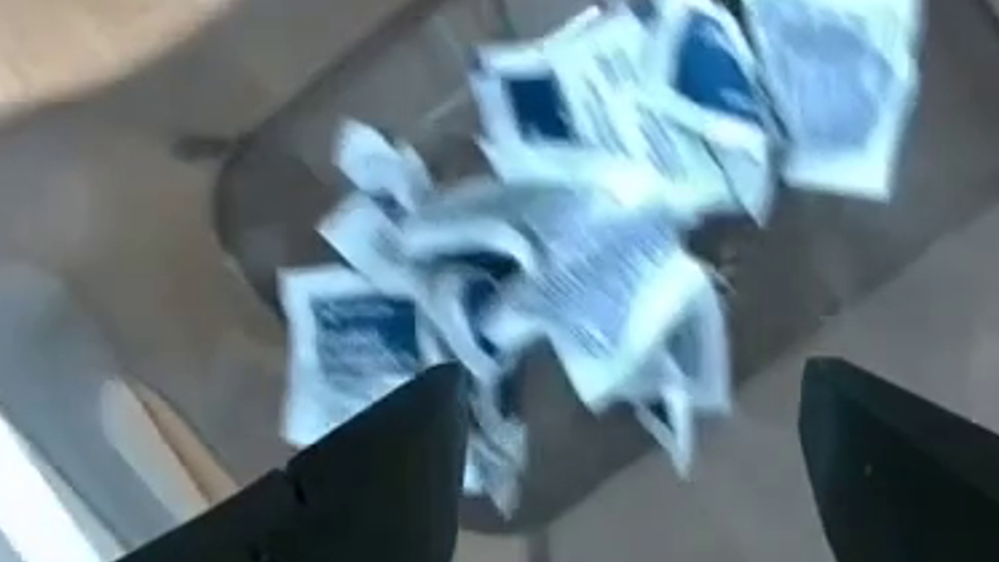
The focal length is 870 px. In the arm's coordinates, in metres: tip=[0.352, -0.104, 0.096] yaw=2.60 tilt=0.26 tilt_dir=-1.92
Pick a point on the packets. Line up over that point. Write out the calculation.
Packets: pixel (598, 212)
Spot straight below the gripper: (612, 297)
Error right in the picture ≈ -0.004 m
Error up in the picture ≈ 0.018 m
Picture right, in the arm's axes = (cos(yaw), sin(yaw)) = (cos(2.60), sin(2.60)) = (-0.857, 0.516)
Picture up, in the arm's axes = (-sin(yaw), cos(yaw)) = (-0.516, -0.857)
Move = error right × picture right + error up × picture up = -0.004 × (-0.857, 0.516) + 0.018 × (-0.516, -0.857) = (-0.006, -0.017) m
Target = tip + move = (0.352, -0.104) + (-0.006, -0.017) = (0.346, -0.121) m
Distance to move = √((-0.006)² + (-0.017)²) = 0.018 m
Lined up to begin with (within 0.02 m)? 0.018 < 0.02, so yes
